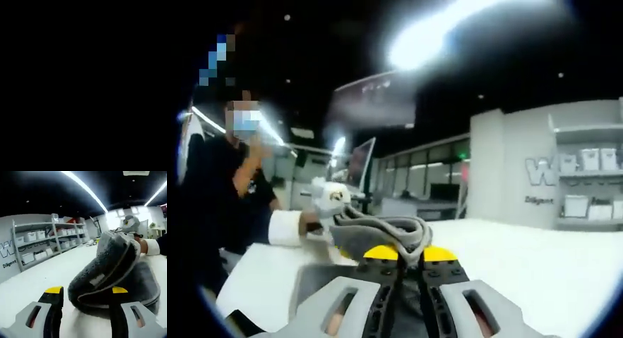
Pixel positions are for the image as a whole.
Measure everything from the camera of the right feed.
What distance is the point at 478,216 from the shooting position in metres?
2.303

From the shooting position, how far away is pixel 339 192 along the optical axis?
0.938ft

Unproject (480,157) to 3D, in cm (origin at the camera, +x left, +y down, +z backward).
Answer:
(-133.8, -33.6, -245.3)

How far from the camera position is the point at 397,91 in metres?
0.616

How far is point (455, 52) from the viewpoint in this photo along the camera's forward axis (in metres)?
1.472

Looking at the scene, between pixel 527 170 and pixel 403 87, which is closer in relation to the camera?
pixel 403 87

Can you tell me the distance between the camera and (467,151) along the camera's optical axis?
3422 millimetres

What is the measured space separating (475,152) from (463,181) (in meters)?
0.599

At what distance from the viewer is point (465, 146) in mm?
3502

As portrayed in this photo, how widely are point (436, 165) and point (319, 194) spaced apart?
4061 millimetres

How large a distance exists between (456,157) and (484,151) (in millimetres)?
1266

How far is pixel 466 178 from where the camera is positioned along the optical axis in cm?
261.4

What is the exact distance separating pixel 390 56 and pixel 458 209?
110.76 inches

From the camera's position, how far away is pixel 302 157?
3653 millimetres

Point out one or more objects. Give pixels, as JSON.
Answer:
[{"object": "person", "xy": [224, 190]}, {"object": "table", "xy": [524, 261]}, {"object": "towel", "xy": [384, 236]}]

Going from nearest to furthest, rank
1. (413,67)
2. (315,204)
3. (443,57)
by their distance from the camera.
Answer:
(315,204), (413,67), (443,57)

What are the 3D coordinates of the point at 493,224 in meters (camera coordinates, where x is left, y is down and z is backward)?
(-0.562, 0.317, -0.815)

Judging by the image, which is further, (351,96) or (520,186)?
(520,186)
